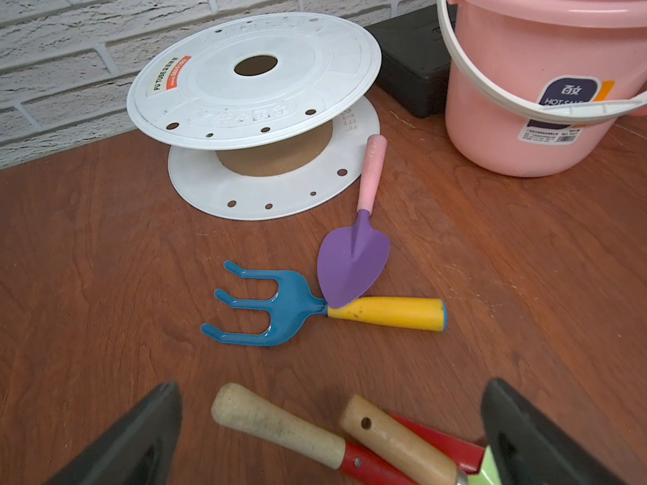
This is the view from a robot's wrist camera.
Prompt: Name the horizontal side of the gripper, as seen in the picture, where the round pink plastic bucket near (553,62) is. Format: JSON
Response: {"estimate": "right"}

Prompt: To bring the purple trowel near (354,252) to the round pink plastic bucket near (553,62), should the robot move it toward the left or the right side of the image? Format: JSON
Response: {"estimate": "right"}

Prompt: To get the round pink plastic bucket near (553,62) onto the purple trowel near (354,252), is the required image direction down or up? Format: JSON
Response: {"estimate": "down"}

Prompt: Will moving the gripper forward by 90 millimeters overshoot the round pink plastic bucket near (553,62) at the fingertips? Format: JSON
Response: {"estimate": false}

